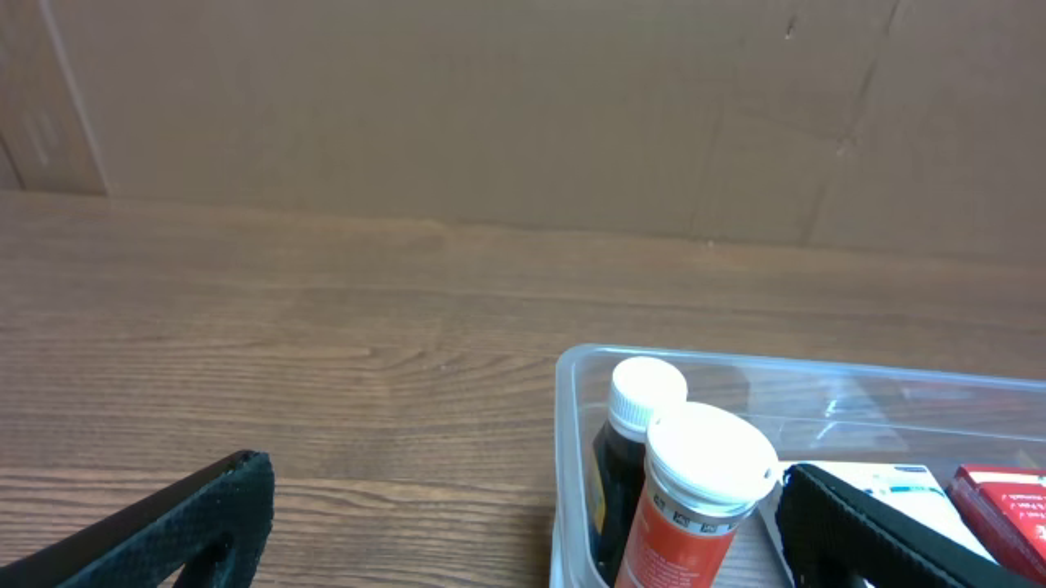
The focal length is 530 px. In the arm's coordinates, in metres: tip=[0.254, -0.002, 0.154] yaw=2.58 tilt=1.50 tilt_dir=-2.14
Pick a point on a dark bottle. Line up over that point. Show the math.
Dark bottle: pixel (648, 383)
Going straight down, the gripper lands: below the picture
Gap right in the picture: about 0.054 m
Gap up in the picture: about 0.095 m
Picture right, in the arm's axes = (cos(yaw), sin(yaw)) = (cos(2.58), sin(2.58)) = (-0.846, 0.533)
Picture up, in the arm's axes = (-sin(yaw), cos(yaw)) = (-0.533, -0.846)
Move = gap right * picture right + gap up * picture up = 0.054 * (-0.846, 0.533) + 0.095 * (-0.533, -0.846) = (-0.096, -0.052) m
Goal = tip + move = (0.254, -0.002) + (-0.096, -0.052) = (0.158, -0.054) m
Length of the move = sqrt((-0.096)^2 + (-0.052)^2) = 0.109 m
Lined up before the move (within 0.02 m)? 0.109 >= 0.02, so no
